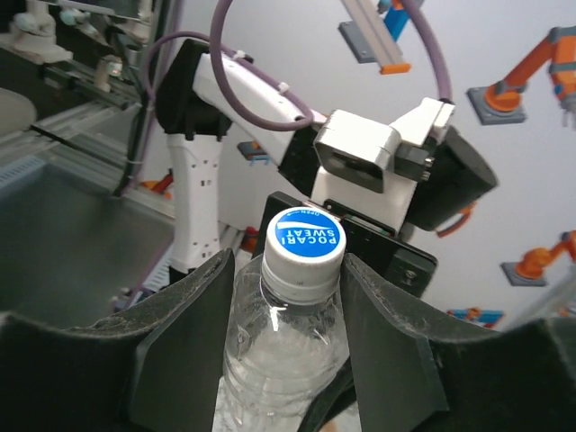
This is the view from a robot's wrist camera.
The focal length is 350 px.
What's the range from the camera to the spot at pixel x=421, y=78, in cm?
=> 65.2
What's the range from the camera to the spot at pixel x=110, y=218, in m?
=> 0.737
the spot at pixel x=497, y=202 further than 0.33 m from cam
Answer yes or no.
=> Yes
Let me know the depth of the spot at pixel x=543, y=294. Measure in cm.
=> 84.7
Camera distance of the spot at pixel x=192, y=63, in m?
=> 0.408
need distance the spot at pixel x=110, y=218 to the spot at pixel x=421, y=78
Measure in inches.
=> 26.7
